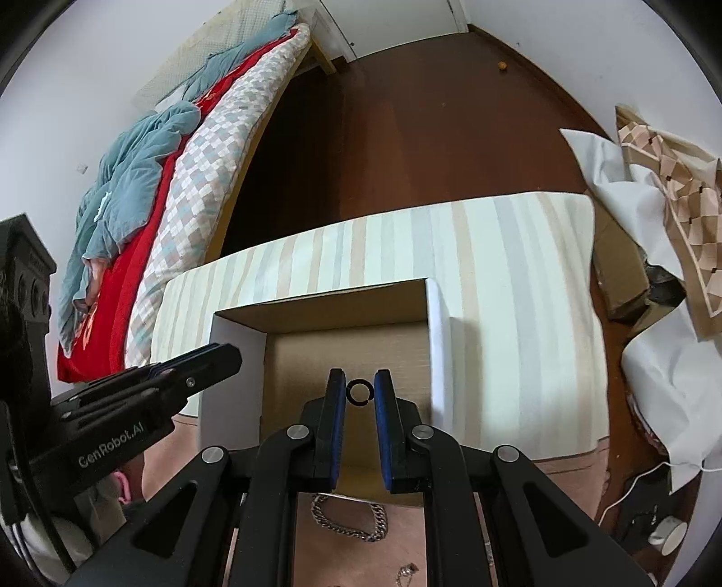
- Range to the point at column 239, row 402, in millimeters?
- Depth: 220 mm.
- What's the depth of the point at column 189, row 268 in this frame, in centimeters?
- Somewhere near 44.8 cm.
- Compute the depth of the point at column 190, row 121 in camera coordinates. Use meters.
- About 0.587 m.
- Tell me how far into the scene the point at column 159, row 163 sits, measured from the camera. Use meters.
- It's 0.516 m away.
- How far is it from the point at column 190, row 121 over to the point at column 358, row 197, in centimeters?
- Somewhere around 62.2 cm.
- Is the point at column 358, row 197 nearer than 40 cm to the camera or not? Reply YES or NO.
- NO
